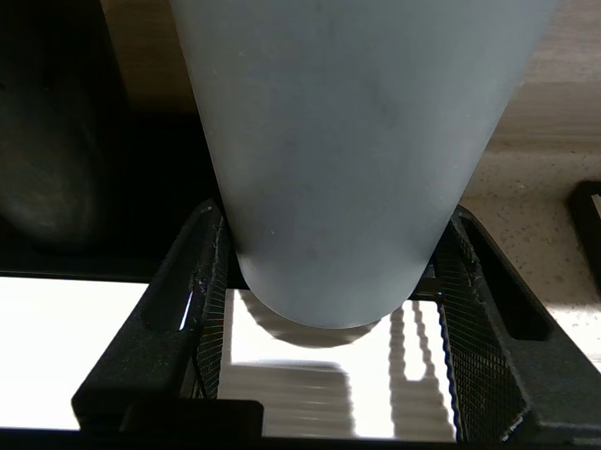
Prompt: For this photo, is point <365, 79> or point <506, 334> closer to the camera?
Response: point <365, 79>

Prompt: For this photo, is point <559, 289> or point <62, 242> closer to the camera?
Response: point <62, 242>

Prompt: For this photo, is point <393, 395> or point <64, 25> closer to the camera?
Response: point <64, 25>

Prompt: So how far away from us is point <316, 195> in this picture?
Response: 0.084 m

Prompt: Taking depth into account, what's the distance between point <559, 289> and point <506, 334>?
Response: 0.193 m

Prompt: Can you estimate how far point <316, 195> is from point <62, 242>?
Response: 0.132 m

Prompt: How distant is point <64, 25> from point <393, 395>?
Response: 0.174 m

